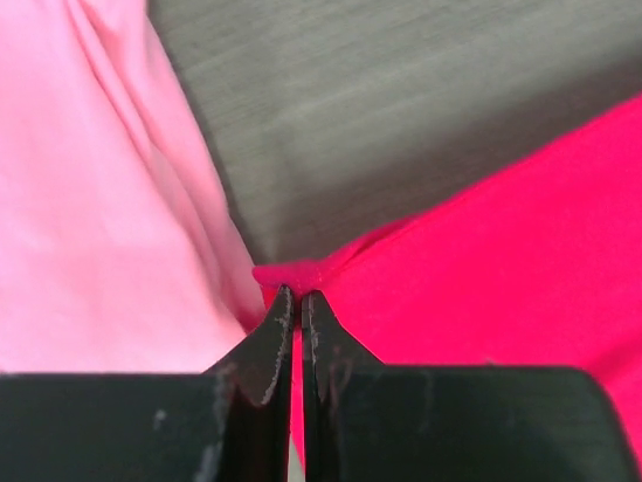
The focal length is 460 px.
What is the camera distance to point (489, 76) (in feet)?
0.69

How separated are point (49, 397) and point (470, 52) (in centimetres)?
22.0

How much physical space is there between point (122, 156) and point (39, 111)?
0.04 m

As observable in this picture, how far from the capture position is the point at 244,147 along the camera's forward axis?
0.713ft

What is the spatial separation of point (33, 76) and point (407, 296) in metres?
0.18

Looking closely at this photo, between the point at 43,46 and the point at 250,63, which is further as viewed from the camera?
the point at 250,63

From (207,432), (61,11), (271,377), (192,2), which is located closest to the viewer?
(207,432)

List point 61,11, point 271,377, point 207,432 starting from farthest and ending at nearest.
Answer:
point 61,11 > point 271,377 > point 207,432

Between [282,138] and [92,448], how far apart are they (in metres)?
0.20

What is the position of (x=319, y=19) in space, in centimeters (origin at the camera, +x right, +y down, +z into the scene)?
(-0.1, -10.0, 20.7)

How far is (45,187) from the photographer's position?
0.19 m

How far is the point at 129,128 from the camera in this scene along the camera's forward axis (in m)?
0.19

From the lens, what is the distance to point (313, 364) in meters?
0.09

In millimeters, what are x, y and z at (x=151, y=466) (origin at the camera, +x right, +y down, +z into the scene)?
(-11, 15, 29)

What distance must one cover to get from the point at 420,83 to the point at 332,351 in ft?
0.52

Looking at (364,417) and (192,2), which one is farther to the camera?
(192,2)

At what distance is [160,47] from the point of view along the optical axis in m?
0.20

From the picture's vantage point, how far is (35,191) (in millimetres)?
189

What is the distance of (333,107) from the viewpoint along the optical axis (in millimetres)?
214

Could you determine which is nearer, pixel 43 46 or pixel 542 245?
pixel 43 46

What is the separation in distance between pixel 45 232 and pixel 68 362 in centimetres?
5.8

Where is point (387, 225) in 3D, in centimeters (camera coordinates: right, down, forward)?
(3.1, -0.7, 21.8)

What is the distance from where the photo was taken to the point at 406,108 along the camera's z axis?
214 mm
